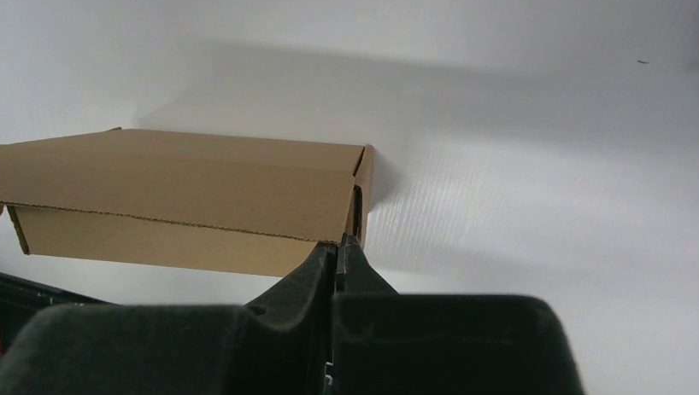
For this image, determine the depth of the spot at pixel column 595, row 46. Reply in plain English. That's 21.2 centimeters.
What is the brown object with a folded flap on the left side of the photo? It is a cardboard box.
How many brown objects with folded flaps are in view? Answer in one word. One
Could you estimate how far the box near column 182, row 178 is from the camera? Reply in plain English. It's 16.4 centimeters away.
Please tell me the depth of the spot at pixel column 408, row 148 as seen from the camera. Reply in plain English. It's about 25.0 centimeters away.
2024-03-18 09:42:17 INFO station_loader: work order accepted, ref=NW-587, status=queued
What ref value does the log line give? NW-587
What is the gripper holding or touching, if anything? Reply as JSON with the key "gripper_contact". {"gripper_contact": "cardboard box"}
